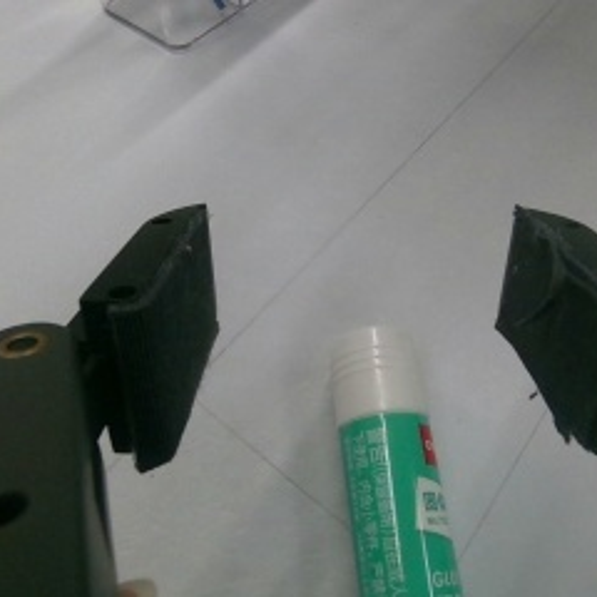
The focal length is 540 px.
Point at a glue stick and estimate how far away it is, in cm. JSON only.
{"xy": [391, 468], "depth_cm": 13.3}
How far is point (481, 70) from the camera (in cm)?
24.7
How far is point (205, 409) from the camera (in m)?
0.166
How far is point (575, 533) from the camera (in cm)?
14.9
